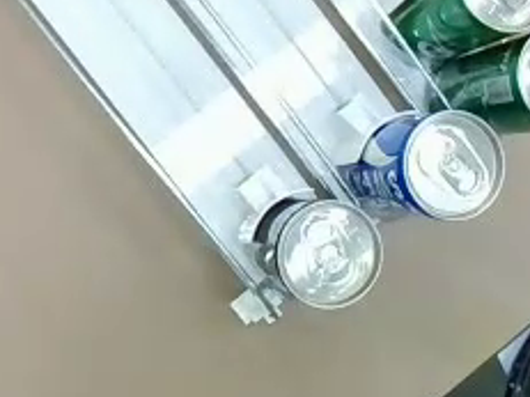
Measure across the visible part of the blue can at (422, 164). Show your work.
Real size ~ 4.6 cm
Opposite edges: (422, 115), (422, 214)
Apparent size = 214 - 115 = 99 px
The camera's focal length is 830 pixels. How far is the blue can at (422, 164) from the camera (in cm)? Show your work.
Distance = focal length * real size / apparent size = 830 * 4.6 / 99 = 38.6 cm
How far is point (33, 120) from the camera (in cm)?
49.3
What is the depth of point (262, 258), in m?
0.455
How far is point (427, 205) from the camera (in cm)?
37.5
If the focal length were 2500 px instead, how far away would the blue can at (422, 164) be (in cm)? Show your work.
Distance = focal length * real size / apparent size = 2500 * 4.6 / 99 = 116.2 cm
